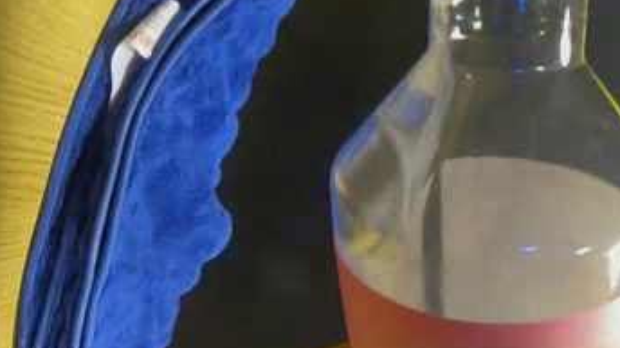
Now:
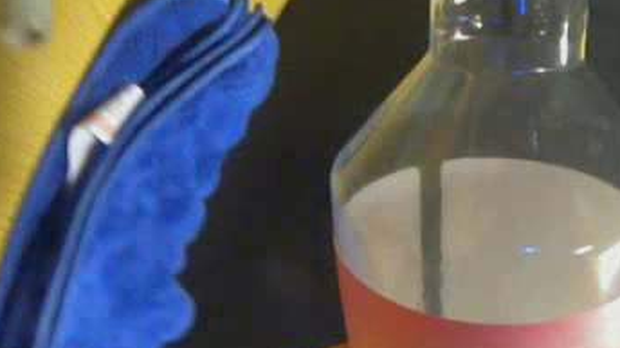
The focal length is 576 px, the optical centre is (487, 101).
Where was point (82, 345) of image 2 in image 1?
[129, 268]
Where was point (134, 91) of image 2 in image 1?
[171, 5]
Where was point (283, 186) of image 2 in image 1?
[313, 86]
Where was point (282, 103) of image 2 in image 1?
[308, 9]
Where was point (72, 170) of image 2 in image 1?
[115, 88]
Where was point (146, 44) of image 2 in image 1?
out of view
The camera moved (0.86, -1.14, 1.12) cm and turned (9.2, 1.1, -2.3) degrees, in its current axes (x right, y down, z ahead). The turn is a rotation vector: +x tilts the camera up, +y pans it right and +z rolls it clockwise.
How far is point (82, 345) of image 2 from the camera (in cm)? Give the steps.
Match in image 1: (129, 268)
Lens distortion: too large to triangulate
Depth by eye ≈ 18.8 cm
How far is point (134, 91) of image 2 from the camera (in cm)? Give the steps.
Match in image 1: (171, 5)
Lens distortion: too large to triangulate
Depth by eye ≈ 20.2 cm
